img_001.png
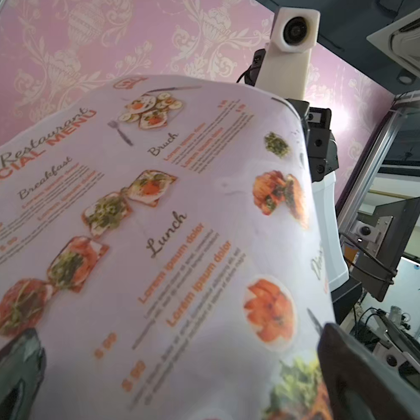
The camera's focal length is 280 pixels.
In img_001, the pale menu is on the left.
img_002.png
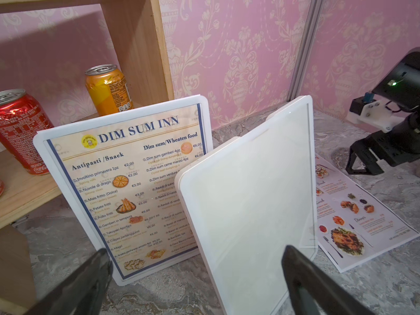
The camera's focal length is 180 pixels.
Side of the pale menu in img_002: left.
